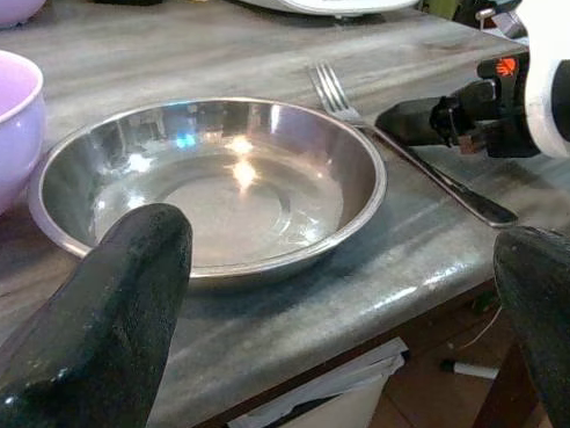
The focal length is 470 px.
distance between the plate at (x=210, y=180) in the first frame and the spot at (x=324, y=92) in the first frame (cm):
16.4
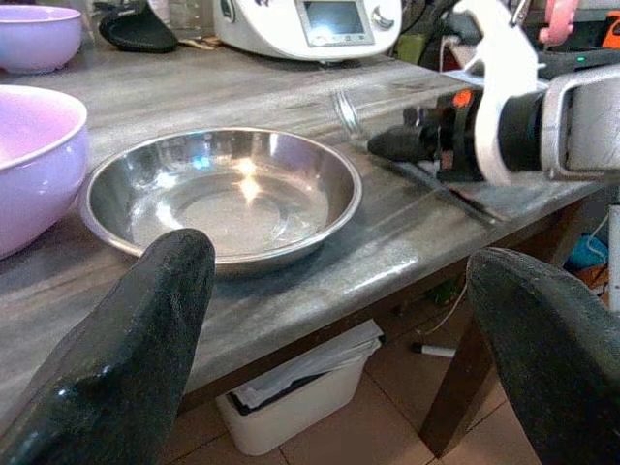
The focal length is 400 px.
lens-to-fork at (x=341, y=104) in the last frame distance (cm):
45.2
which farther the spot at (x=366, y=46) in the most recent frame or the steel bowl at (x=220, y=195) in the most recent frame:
spot at (x=366, y=46) in the most recent frame
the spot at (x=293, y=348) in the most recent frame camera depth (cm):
20.0
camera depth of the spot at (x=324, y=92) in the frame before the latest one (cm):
38.1
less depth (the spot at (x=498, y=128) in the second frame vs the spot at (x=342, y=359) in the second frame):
spot at (x=498, y=128) in the second frame
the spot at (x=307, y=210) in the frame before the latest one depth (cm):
24.2
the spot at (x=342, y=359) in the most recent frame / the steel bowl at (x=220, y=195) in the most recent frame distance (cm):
55.2
